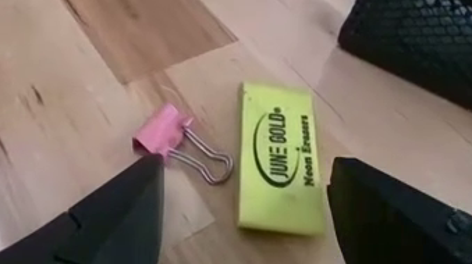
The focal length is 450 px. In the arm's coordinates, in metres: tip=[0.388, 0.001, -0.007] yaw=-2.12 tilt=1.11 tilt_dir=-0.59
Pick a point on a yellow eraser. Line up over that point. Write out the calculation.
Yellow eraser: at (281, 192)
Spot straight below the gripper: (252, 174)
Error right in the picture ≈ 0.006 m
Error up in the picture ≈ -0.004 m
Picture right, in the arm's axes = (cos(yaw), sin(yaw)) = (cos(-2.12), sin(-2.12)) = (-0.522, -0.853)
Picture up, in the arm's axes = (-sin(yaw), cos(yaw)) = (0.853, -0.522)
Move = error right · picture right + error up · picture up = 0.006 · (-0.522, -0.853) + (-0.004) · (0.853, -0.522) = (-0.007, -0.003) m
Goal = tip + move = (0.388, 0.001) + (-0.007, -0.003) = (0.381, -0.002) m
Length of the move = √((-0.007)² + (-0.003)²) = 0.008 m
Lined up before the move (within 0.02 m)? 0.008 < 0.02, so yes
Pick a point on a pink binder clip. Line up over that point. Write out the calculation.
Pink binder clip: at (159, 138)
Spot straight below the gripper: (252, 174)
Error right in the picture ≈ -0.024 m
Error up in the picture ≈ 0.012 m
Picture right, in the arm's axes = (cos(yaw), sin(yaw)) = (cos(-2.12), sin(-2.12)) = (-0.522, -0.853)
Picture up, in the arm's axes = (-sin(yaw), cos(yaw)) = (0.853, -0.522)
Move = error right · picture right + error up · picture up = -0.024 · (-0.522, -0.853) + 0.012 · (0.853, -0.522) = (0.023, 0.014) m
Goal = tip + move = (0.388, 0.001) + (0.023, 0.014) = (0.411, 0.015) m
Length of the move = √(0.023² + 0.014²) = 0.027 m
Lined up before the move (within 0.02 m)? 0.027 ≥ 0.02, so no
